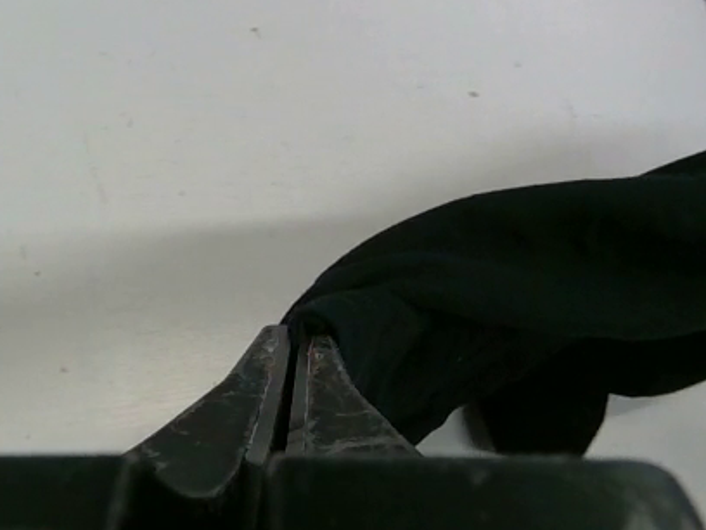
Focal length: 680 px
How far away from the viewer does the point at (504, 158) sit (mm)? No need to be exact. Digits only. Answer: 617
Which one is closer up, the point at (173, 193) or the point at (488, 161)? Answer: point at (173, 193)
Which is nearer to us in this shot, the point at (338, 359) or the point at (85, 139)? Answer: point at (338, 359)
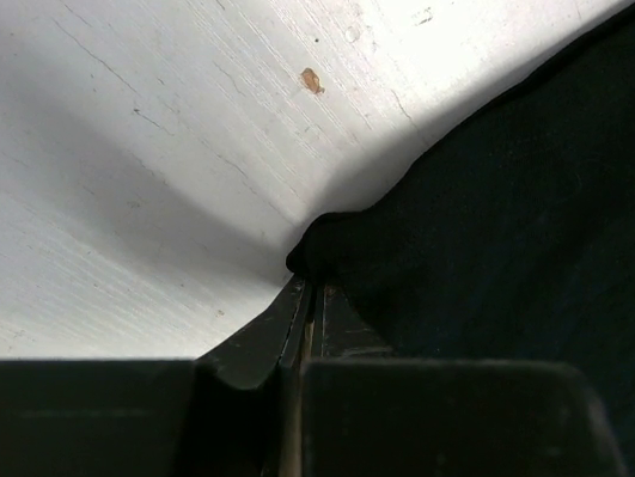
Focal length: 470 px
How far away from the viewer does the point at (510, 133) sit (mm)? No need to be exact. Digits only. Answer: 127
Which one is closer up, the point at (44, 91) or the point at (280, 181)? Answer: point at (44, 91)
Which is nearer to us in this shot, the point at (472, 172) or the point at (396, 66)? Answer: point at (396, 66)
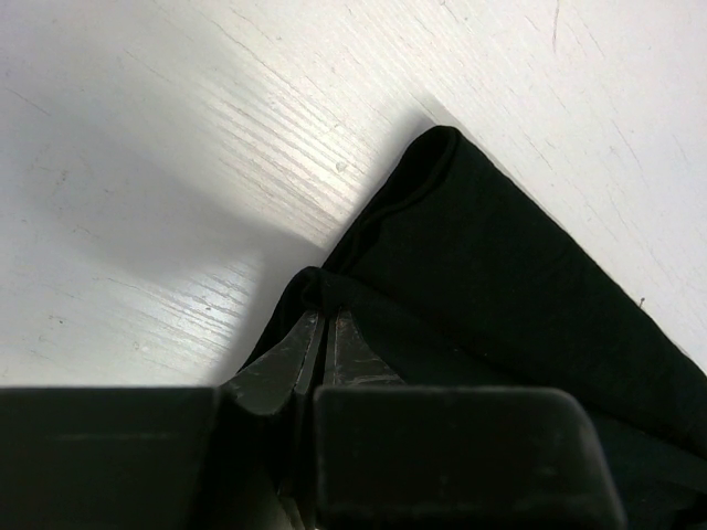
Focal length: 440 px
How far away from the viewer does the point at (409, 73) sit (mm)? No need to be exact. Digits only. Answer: 160
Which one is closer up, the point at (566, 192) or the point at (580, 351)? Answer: point at (566, 192)
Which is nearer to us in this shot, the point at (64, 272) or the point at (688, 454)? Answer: point at (64, 272)
